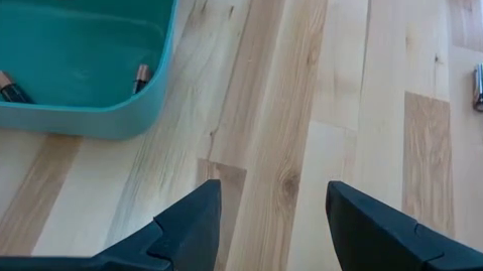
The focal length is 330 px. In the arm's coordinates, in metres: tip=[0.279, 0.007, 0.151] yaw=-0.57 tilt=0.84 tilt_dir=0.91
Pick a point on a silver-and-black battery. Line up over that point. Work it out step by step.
Silver-and-black battery: at (482, 96)
Going straight down, the gripper lands at: (241, 259)
Offset right in the picture ≈ 0.227 m
Offset up in the picture ≈ 0.147 m
Picture right, in the arm's axes = (cos(yaw), sin(yaw)) = (cos(-0.57), sin(-0.57)) = (0.842, -0.540)
Picture up, in the arm's axes = (-sin(yaw), cos(yaw)) = (0.540, 0.842)
Move = offset right × picture right + offset up × picture up = 0.227 × (0.842, -0.540) + 0.147 × (0.540, 0.842) = (0.271, 0.001) m
New position = tip + move = (0.279, 0.007) + (0.271, 0.001) = (0.550, 0.008) m
Length of the move = √(0.271² + 0.001²) = 0.271 m
Lined up already (within 0.02 m)? 0.271 ≥ 0.02, so no
